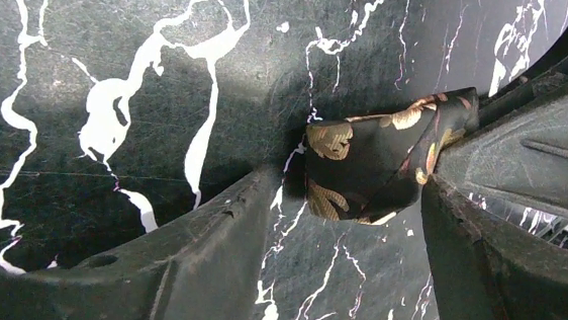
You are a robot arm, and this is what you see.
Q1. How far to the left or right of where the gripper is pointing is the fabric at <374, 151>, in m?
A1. right: 0.011 m

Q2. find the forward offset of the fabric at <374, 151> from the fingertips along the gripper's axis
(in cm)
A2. about 0.5 cm

